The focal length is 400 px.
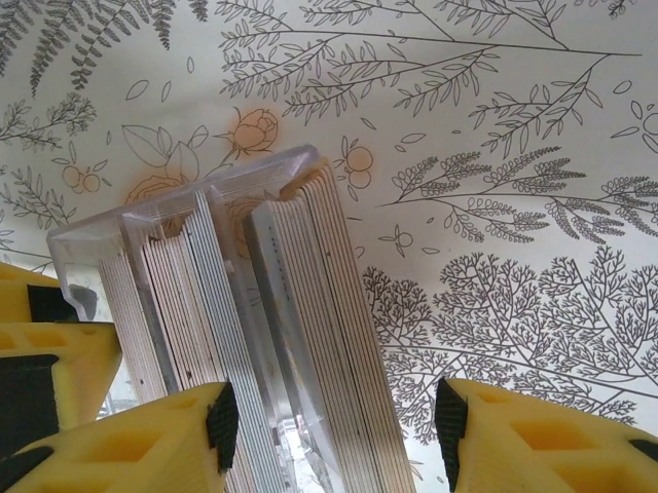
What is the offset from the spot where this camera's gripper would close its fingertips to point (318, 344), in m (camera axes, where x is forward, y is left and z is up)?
(0.005, 0.005, 0.012)

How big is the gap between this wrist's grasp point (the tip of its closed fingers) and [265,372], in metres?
0.024

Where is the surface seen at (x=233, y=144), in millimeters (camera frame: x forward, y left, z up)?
(167, 41, 42)

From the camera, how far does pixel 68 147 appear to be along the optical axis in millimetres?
179

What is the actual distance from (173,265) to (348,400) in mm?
59

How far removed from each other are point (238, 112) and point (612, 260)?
6.21 inches

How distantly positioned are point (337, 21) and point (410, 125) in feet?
0.164

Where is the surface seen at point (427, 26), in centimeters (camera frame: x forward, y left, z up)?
(15.1, -3.6, 8.3)

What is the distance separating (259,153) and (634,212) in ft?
0.478

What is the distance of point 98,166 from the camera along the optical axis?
17.7cm

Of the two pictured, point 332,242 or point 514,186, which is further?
point 514,186

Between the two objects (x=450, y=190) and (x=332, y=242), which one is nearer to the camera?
(x=332, y=242)

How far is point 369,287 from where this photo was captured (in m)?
0.165

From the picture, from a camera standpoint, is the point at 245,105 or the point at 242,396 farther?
the point at 245,105

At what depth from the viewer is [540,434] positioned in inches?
2.80

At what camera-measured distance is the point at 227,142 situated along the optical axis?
168 mm

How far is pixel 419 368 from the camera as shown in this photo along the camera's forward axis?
165 millimetres

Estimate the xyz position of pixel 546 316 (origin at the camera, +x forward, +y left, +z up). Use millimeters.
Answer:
(156, -84, -28)

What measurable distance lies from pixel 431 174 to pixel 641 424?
0.127 meters

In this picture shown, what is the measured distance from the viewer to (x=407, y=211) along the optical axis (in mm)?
160

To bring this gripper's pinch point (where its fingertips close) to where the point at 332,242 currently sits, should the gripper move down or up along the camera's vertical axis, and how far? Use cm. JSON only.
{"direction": "up", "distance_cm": 3.6}

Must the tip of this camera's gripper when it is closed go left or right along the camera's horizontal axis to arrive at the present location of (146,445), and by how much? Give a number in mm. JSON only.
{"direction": "left", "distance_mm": 34}

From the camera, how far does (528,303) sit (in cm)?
15.6

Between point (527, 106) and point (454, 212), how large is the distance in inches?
1.85

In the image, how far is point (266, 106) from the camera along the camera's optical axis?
16.4 cm
